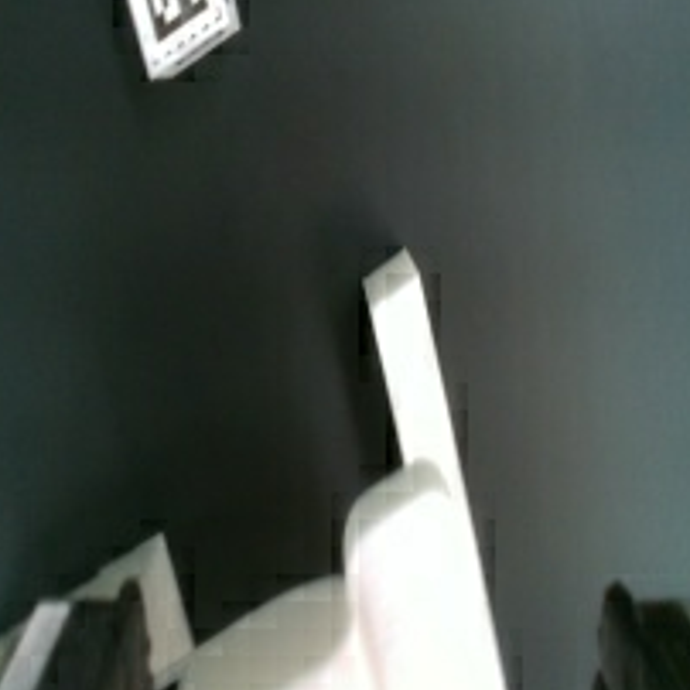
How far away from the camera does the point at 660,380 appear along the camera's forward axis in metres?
0.25

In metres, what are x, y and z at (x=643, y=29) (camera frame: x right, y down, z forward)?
(0.125, -0.074, 0.228)

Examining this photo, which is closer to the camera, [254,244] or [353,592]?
[353,592]

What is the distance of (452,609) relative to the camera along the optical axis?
0.16 metres

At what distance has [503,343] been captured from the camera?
0.802 ft

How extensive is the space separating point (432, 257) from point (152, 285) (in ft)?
0.40

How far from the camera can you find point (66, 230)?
0.736 ft

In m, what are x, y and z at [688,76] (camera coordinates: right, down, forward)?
(0.146, -0.064, 0.232)

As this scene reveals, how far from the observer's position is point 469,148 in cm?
23.1

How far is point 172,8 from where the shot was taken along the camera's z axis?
18.7 cm

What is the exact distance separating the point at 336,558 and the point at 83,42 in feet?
0.54

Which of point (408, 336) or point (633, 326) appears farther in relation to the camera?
point (633, 326)

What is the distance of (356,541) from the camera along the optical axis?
0.16 meters

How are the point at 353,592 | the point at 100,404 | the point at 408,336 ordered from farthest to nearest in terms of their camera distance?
the point at 100,404, the point at 408,336, the point at 353,592

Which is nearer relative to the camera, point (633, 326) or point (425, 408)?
point (425, 408)

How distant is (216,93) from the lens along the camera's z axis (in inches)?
8.68

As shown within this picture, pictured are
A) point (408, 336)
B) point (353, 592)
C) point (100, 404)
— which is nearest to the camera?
point (353, 592)

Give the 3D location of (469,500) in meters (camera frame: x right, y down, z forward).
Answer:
(0.059, 0.041, 0.255)

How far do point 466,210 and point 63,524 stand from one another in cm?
19.7

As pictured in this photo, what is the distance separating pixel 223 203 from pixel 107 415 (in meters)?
0.07

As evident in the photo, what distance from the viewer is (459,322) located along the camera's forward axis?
0.24 metres

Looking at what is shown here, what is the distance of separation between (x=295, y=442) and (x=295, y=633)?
0.283 ft

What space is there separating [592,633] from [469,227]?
0.13m
